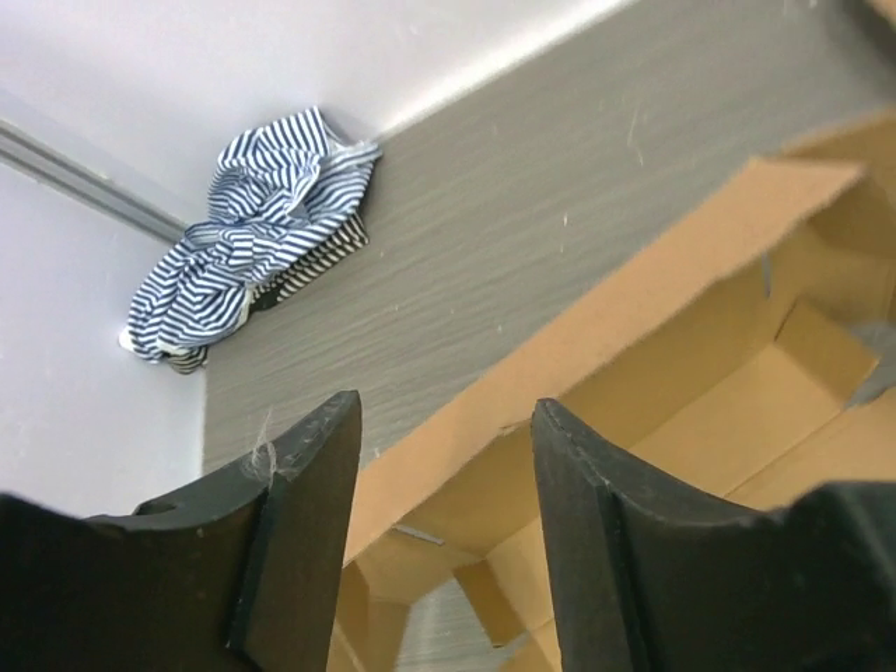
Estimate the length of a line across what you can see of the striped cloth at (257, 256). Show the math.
Real span ≈ 35.8 cm
Endpoints: (186, 373), (333, 133)
Apparent span = √((333 − 186)² + (373 − 133)²) = 281 px
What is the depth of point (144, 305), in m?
0.648
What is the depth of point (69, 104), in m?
0.580
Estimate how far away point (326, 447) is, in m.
0.108
